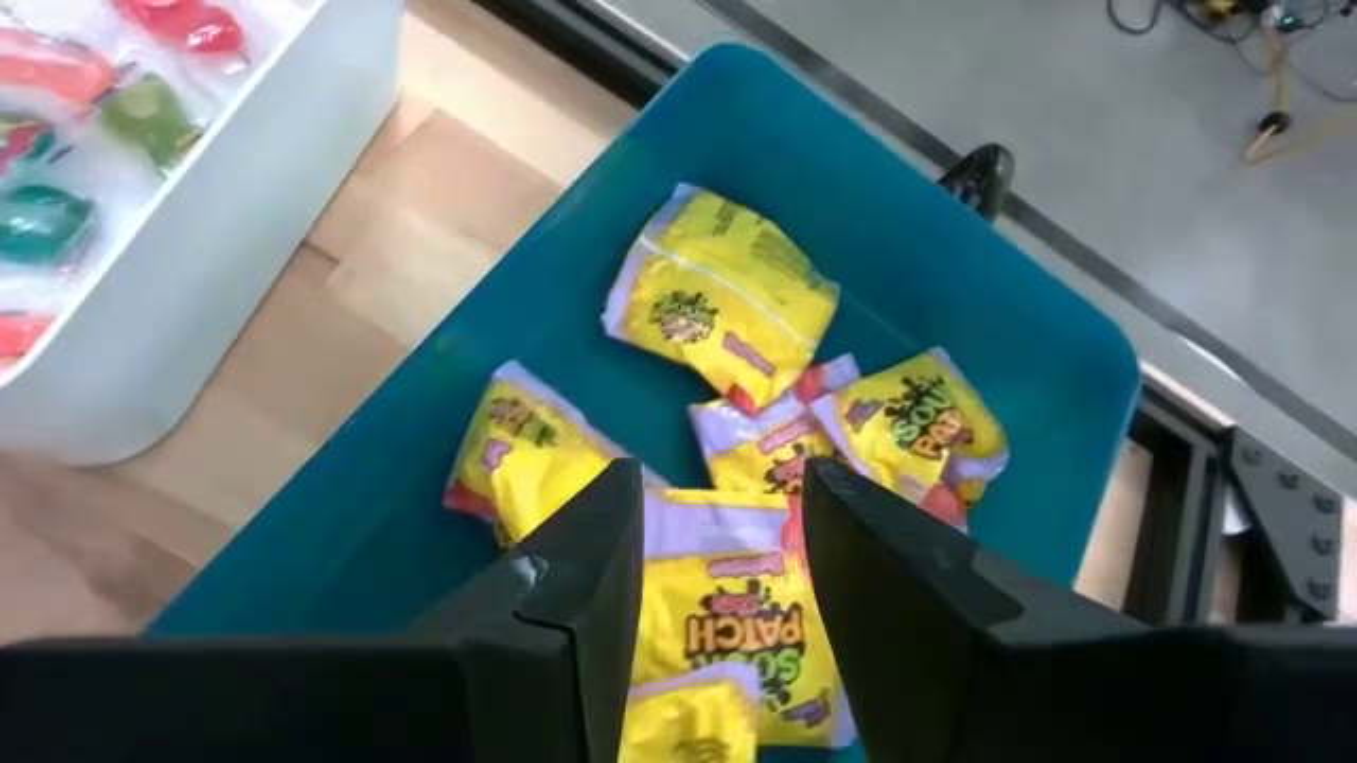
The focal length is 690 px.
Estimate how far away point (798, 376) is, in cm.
26.0
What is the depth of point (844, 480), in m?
0.096
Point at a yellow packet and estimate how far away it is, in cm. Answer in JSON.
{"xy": [535, 454], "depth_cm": 19.9}
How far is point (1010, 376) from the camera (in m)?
0.269
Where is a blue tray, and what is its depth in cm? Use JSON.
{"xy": [350, 552], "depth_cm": 20.6}
